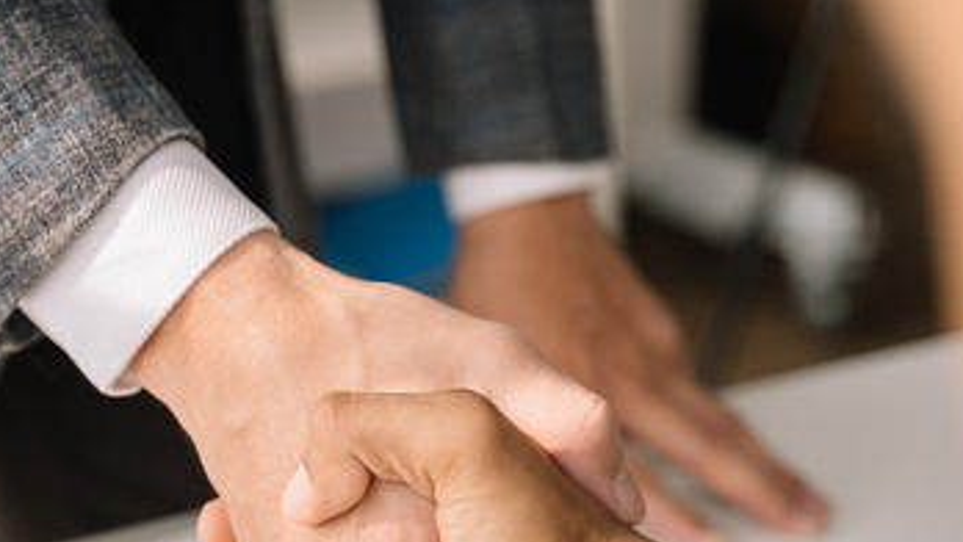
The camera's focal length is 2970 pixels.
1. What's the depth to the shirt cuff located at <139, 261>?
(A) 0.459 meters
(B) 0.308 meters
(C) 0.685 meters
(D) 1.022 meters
(D) 1.022 meters
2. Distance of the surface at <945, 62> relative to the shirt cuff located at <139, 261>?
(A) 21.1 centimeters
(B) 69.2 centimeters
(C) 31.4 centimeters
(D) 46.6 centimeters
(D) 46.6 centimeters
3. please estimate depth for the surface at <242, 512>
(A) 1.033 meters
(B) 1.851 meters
(A) 1.033 meters
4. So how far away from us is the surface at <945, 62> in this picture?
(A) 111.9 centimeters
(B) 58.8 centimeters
(B) 58.8 centimeters
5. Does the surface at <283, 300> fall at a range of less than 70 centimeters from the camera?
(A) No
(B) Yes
(A) No
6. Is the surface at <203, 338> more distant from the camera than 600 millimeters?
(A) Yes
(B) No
(A) Yes
